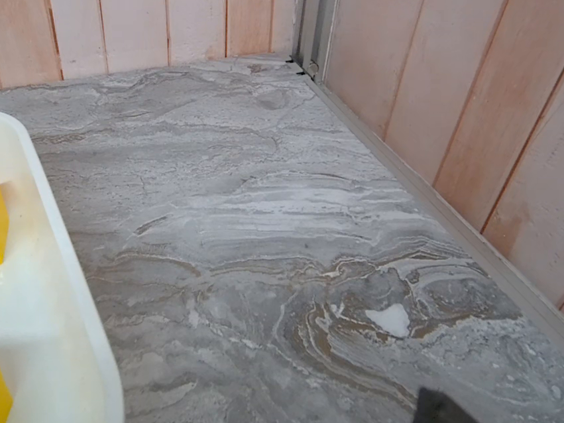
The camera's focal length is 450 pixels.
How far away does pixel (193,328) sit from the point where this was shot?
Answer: 23.2 cm.
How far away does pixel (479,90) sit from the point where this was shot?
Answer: 36.3 cm.
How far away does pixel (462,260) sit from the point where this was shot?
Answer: 29.5 cm.
